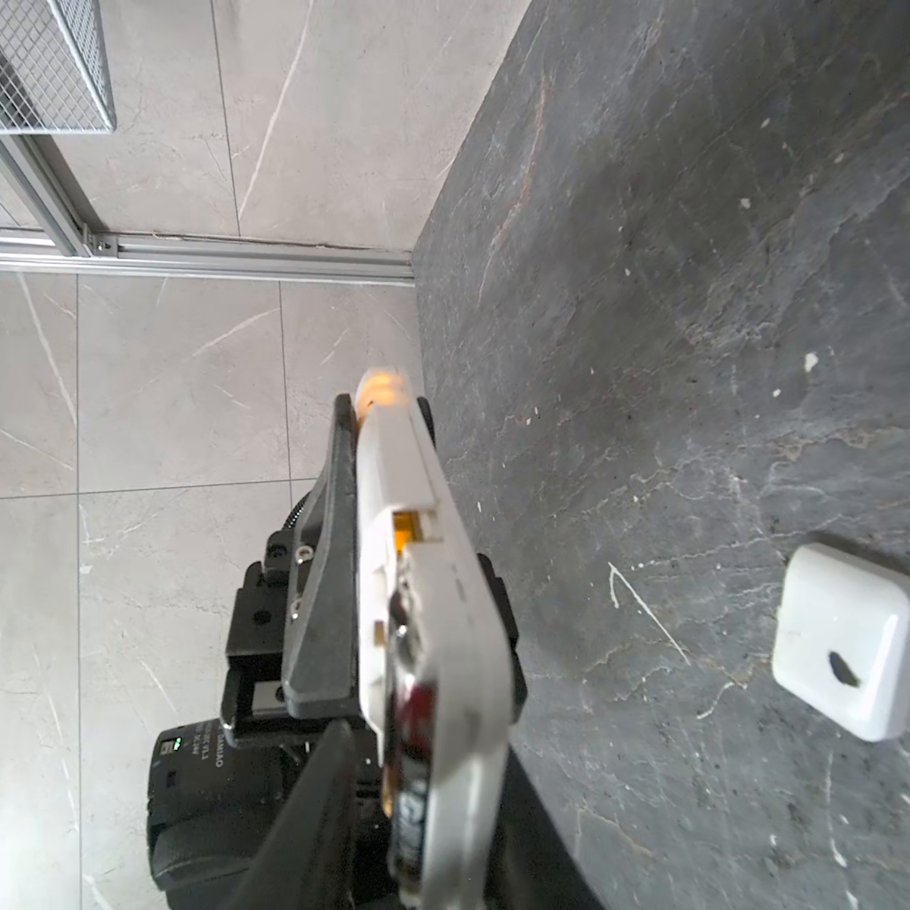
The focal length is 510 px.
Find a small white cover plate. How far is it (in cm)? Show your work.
Position in the image: (852, 608)
Edges: (832, 720), (864, 559)
Apparent size = √((864 - 832)² + (720 - 559)²) = 164 px
Actual size ≈ 5.4 cm
Distance from the camera = focal length · actual size / apparent size = 510 · 5.4 / 164 = 16.8 cm
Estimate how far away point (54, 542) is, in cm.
60.7
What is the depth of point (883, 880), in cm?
17.4
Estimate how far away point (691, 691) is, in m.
0.252
